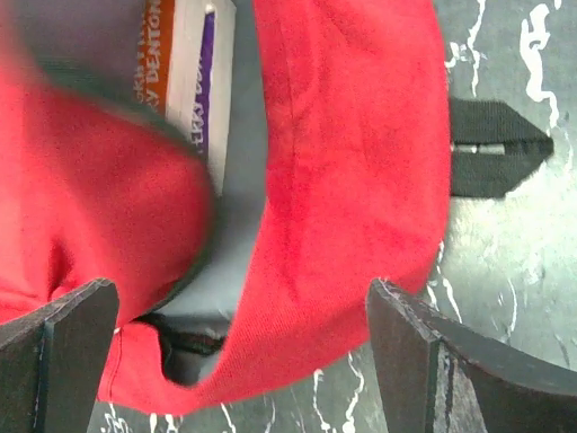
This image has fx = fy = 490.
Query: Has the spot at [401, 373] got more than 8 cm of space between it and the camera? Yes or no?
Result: Yes.
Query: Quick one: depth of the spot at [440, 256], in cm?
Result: The picture puts the spot at [440, 256] at a depth of 28.9 cm.
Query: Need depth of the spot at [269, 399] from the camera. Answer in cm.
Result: The distance between the lens and the spot at [269, 399] is 31.8 cm.
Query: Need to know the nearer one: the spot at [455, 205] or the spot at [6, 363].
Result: Between the spot at [455, 205] and the spot at [6, 363], the one that comes first in depth is the spot at [6, 363].
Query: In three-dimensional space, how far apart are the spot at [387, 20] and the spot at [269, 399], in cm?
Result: The distance from the spot at [387, 20] to the spot at [269, 399] is 24.1 cm.
